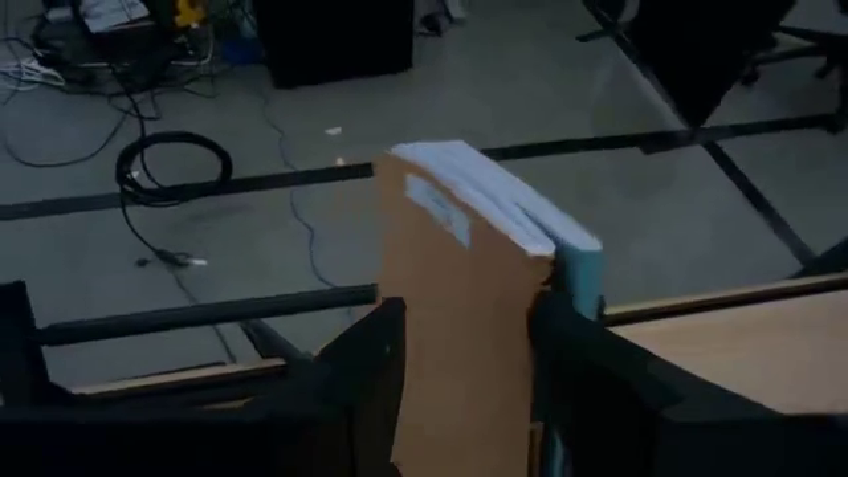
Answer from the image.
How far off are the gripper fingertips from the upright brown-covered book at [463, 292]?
0.6 inches
